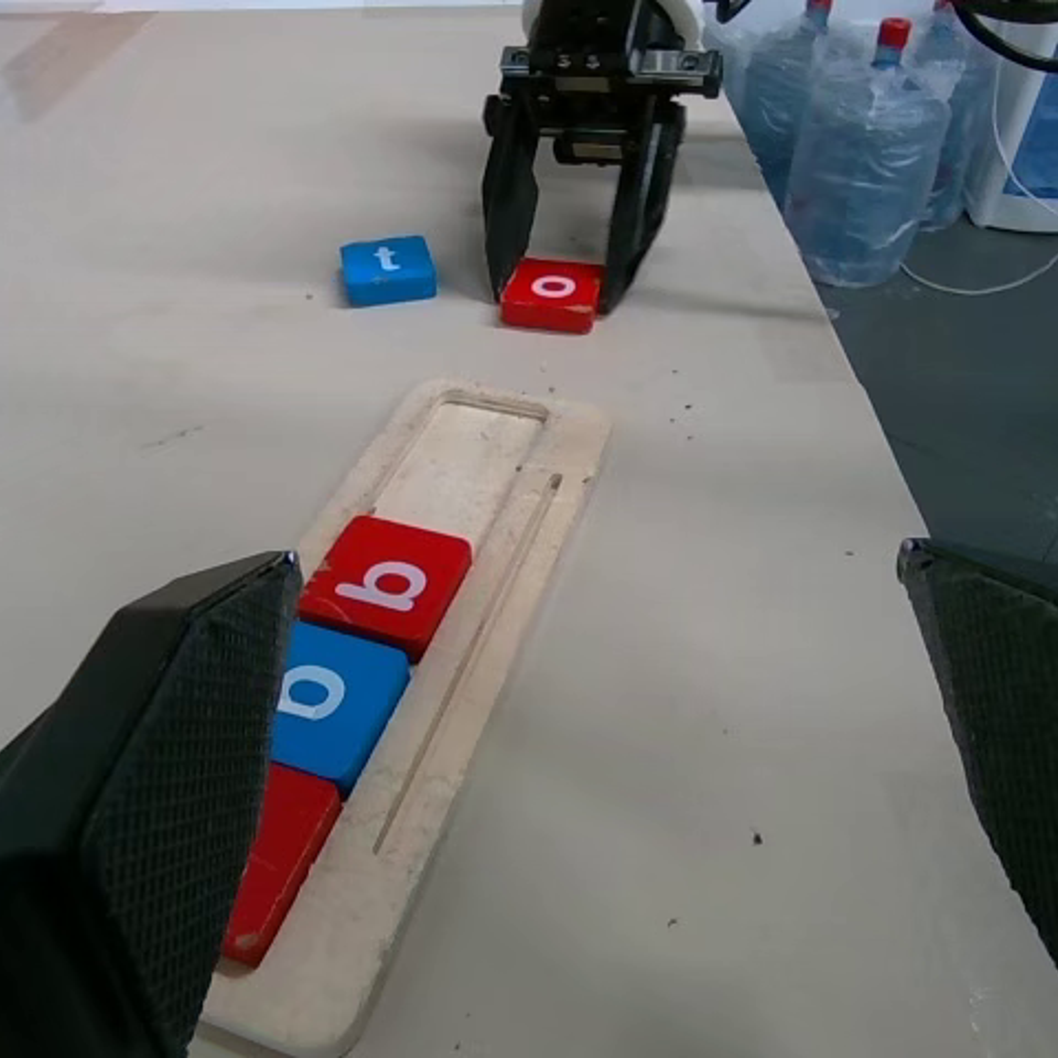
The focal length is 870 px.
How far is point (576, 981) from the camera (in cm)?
12.9
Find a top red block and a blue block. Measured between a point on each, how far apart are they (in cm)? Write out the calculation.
Top red block: pixel (384, 585), depth ≈ 17.6 cm
Blue block: pixel (344, 682), depth ≈ 15.9 cm
Difference in the image plane ≈ 1.8 cm
Depth difference = 17.6 − 15.9 = 1.7 cm
Straight-line distance = √(difference in the image plane² + depth difference²) = √(1.8² + 1.7²) = 2.5 cm
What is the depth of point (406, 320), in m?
0.269
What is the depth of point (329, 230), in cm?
31.1
